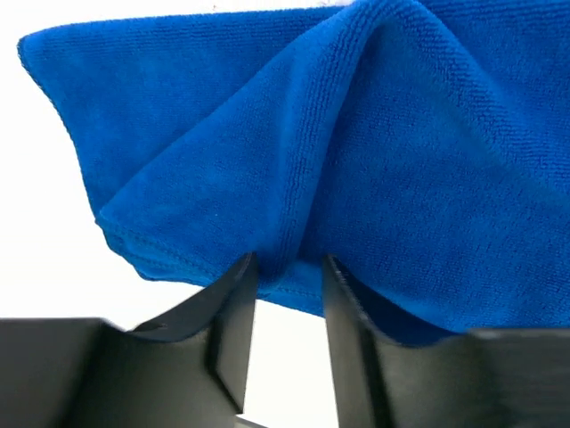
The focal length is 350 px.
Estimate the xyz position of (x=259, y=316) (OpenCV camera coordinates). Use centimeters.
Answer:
(-2.1, 6.2, 22.7)

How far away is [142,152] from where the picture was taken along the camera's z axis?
0.559ft

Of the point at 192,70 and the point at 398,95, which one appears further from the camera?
the point at 192,70

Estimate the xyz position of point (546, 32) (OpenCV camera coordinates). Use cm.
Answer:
(7.6, -5.6, 10.3)

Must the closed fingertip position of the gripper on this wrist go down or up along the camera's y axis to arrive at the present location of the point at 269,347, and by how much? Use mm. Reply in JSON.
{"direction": "down", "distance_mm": 70}

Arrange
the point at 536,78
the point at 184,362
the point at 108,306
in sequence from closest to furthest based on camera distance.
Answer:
the point at 184,362 → the point at 536,78 → the point at 108,306

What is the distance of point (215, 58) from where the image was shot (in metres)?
0.138

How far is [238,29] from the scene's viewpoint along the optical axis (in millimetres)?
130

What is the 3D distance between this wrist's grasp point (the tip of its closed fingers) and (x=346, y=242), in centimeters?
2.6

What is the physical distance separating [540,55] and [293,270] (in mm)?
118

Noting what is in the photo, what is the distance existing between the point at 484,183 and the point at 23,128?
0.784 ft

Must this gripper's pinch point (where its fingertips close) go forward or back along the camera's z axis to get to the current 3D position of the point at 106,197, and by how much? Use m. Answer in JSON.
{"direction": "forward", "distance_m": 0.039}

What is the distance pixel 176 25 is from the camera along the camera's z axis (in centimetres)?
13.5

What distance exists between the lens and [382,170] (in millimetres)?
135

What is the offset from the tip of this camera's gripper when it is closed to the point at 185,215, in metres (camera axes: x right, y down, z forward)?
(-0.048, -0.020, 0.012)

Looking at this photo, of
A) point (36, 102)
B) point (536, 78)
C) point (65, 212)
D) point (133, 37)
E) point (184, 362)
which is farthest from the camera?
point (65, 212)

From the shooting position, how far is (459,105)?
0.111 m

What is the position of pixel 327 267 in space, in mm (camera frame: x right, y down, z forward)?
(13, 17, 127)

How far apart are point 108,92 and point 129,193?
4.7cm

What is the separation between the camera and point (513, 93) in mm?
111

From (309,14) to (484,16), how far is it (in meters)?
0.056

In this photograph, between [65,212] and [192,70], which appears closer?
[192,70]

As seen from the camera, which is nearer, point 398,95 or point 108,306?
point 398,95

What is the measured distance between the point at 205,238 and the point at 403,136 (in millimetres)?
97

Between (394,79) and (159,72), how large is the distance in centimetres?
9.7

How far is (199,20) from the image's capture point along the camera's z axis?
0.133 meters

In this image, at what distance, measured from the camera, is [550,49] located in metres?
0.105
